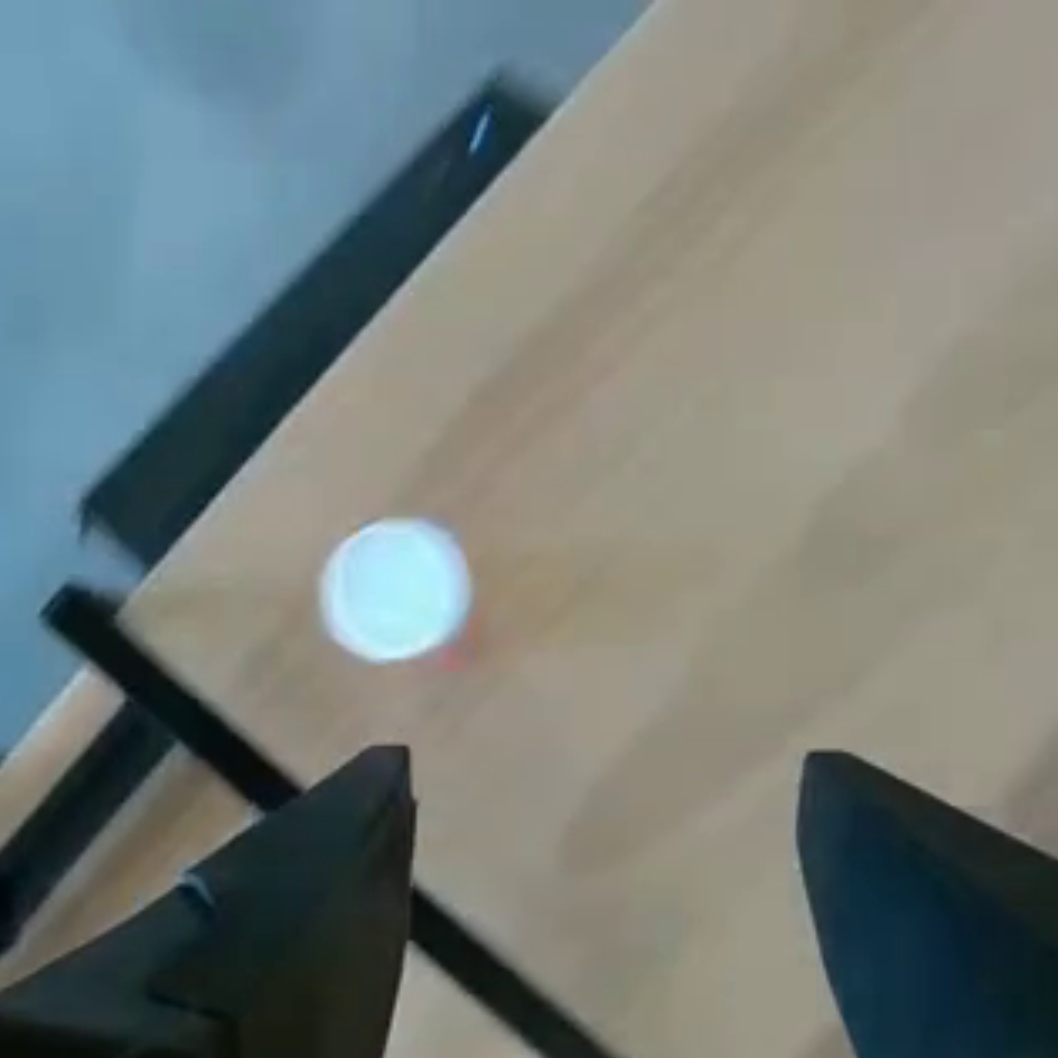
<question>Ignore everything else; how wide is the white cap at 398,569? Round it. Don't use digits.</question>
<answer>Three centimetres</answer>
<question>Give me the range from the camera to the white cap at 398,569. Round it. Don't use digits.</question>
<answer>Twenty-one centimetres</answer>
